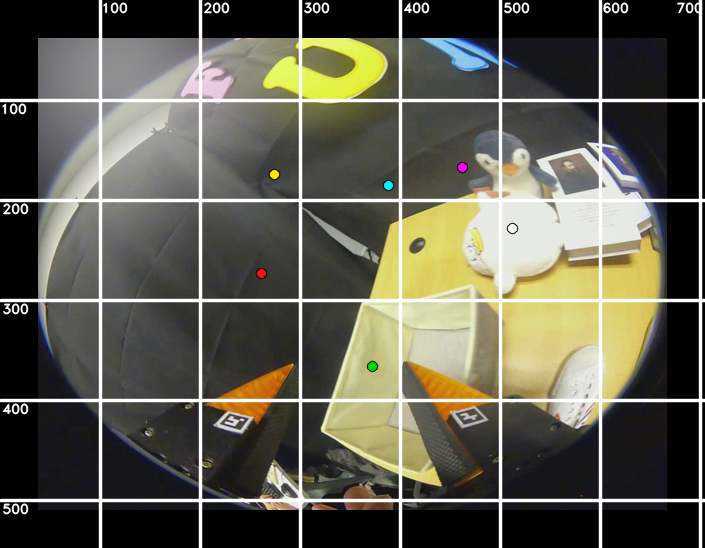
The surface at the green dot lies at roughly 0.321 meters from the camera.
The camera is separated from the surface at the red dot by 0.853 meters.
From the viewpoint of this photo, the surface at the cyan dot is 0.662 meters away.
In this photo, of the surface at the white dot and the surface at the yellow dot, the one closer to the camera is the surface at the white dot.
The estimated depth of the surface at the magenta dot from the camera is 0.470 meters.
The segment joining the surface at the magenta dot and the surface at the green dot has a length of 0.599 meters.
